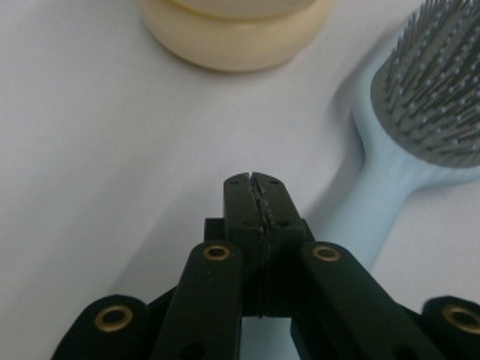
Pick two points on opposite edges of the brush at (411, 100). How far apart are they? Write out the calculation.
Actual span ≈ 7.9 cm
Opposite edges: (375, 54), (472, 179)
Span in the image = √((472 − 375)² + (179 − 54)²) = 158 px
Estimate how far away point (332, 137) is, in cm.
16.2
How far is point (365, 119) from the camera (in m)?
0.154
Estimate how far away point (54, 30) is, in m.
0.179
